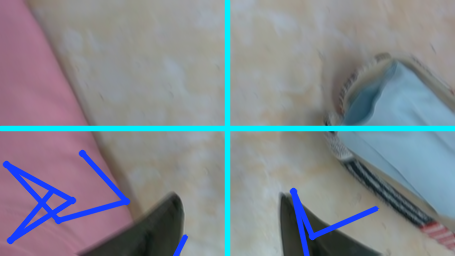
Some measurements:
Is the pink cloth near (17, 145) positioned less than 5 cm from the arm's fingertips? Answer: no
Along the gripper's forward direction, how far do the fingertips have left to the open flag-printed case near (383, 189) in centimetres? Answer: roughly 3.5 cm
